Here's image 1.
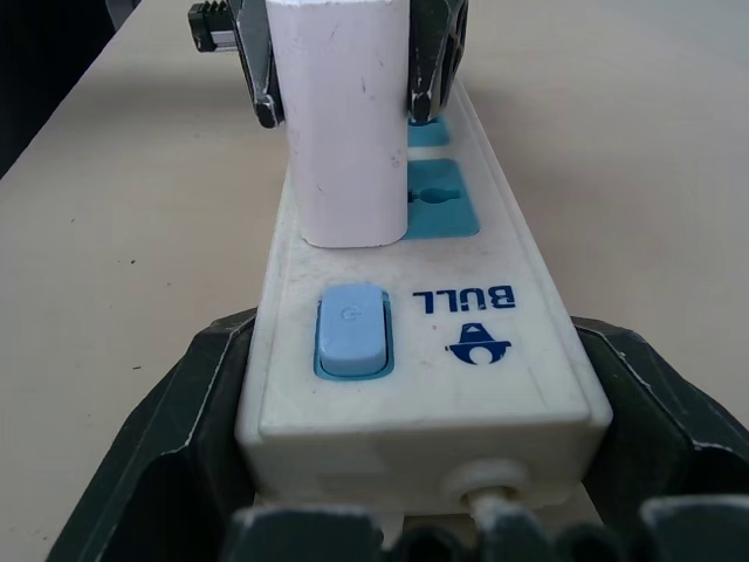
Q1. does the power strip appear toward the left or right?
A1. right

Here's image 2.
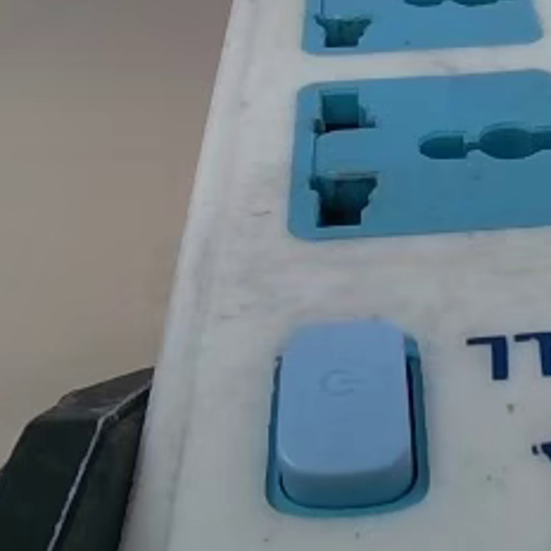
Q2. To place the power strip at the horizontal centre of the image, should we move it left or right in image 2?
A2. left

